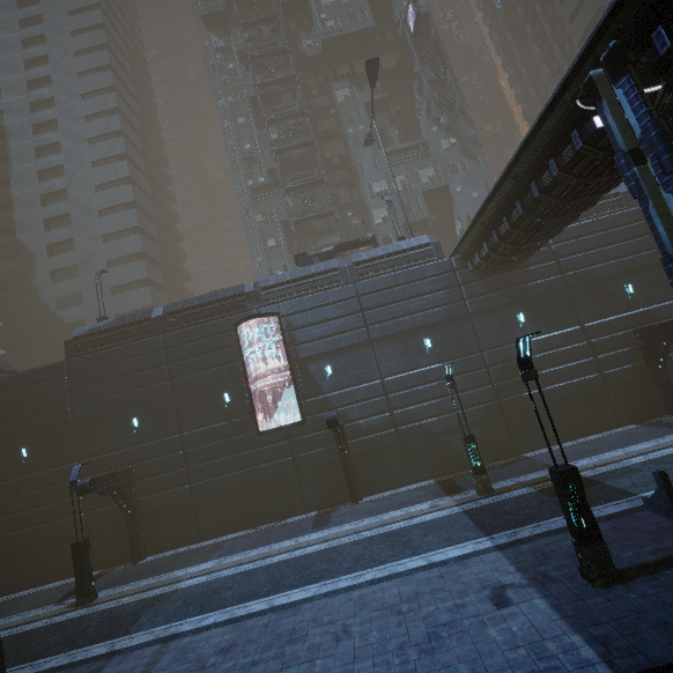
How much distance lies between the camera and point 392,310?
2191cm

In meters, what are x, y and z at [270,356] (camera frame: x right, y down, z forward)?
(-3.96, 1.19, 22.22)

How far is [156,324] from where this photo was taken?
2293cm

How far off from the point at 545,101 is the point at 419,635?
59992 millimetres

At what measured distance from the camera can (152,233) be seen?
138 ft

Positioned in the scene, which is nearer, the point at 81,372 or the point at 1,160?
the point at 81,372

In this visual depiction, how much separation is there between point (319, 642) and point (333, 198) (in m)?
35.3

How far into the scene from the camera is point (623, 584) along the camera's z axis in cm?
795

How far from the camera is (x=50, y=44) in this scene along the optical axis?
4384 centimetres

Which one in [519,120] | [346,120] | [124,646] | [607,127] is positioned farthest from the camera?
[519,120]

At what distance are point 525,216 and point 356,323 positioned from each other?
34.2 feet

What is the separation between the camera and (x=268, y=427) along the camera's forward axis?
70.2 ft

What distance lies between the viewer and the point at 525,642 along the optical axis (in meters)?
7.14

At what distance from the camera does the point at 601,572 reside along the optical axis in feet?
26.5

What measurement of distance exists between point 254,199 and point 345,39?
19541 mm

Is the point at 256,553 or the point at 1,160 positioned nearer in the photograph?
the point at 256,553

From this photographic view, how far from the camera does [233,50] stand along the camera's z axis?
42534 millimetres

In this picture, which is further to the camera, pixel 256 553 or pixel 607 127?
pixel 256 553

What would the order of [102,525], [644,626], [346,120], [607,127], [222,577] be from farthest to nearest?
[346,120] → [102,525] → [222,577] → [607,127] → [644,626]

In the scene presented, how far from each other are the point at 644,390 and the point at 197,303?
26.6 metres

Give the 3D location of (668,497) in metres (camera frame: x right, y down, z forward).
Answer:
(8.87, 4.29, 9.79)

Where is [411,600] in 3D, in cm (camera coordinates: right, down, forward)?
(192, 676, 957)

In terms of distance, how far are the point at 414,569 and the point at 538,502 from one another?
5.59 meters
